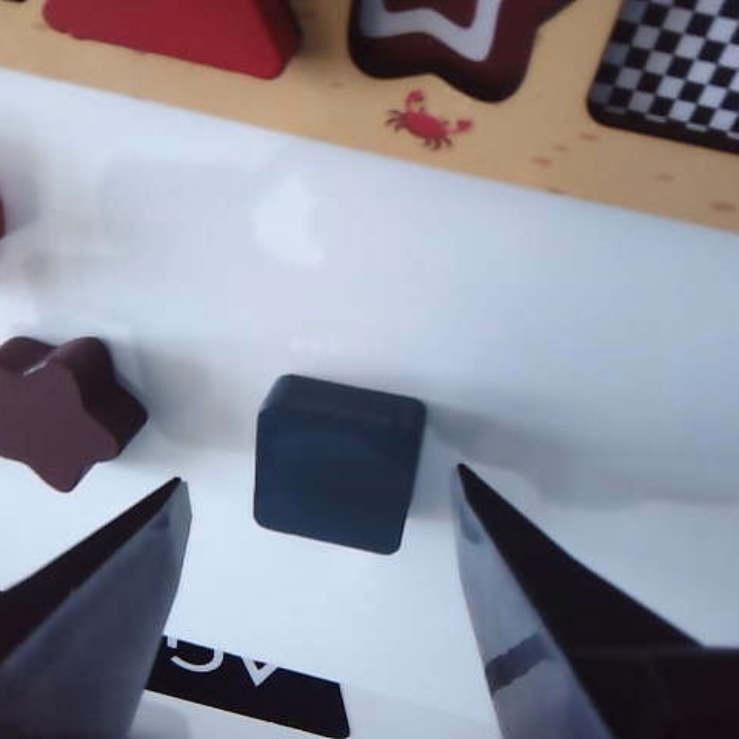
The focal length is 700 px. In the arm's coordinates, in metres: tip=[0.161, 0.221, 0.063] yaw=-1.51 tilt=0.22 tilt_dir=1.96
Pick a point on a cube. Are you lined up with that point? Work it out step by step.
Cube: pixel (337, 462)
Spot straight below the gripper: (322, 480)
Offset right in the picture ≈ 0.002 m
Offset up in the picture ≈ 0.005 m
Picture right, in the arm's axes = (cos(yaw), sin(yaw)) = (cos(-1.51), sin(-1.51)) = (0.061, -0.998)
Picture up, in the arm's axes = (-sin(yaw), cos(yaw)) = (0.998, 0.061)
Move = offset right * picture right + offset up * picture up = 0.002 * (0.061, -0.998) + 0.005 * (0.998, 0.061) = (0.005, -0.002) m
New position = tip + move = (0.161, 0.221) + (0.005, -0.002) = (0.166, 0.219) m
Length of the move = sqrt(0.005^2 + (-0.002)^2) = 0.005 m
Lined up (within 0.02 m)? 0.005 < 0.02, so yes
